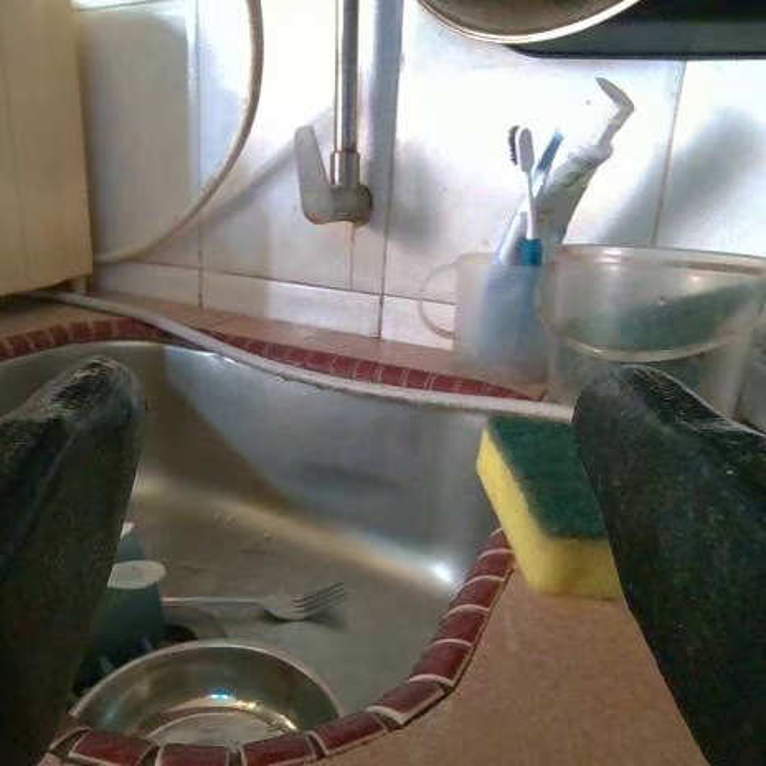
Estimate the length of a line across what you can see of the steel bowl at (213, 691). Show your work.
Actual size ≈ 12.3 cm
Opposite edges: (98, 684), (334, 700)
Size in pixels = √((334 − 98)² + (700 − 684)²) = 237 px
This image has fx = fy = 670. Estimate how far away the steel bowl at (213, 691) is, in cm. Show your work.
Distance from the camera = focal length × actual size / size in pixels = 670 × 12.3 / 237 = 34.8 cm
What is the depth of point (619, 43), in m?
0.403
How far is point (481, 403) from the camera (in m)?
0.407
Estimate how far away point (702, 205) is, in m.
0.413
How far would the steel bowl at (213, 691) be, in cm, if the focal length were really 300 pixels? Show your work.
Distance from the camera = focal length × actual size / size in pixels = 300 × 12.3 / 237 = 15.6 cm
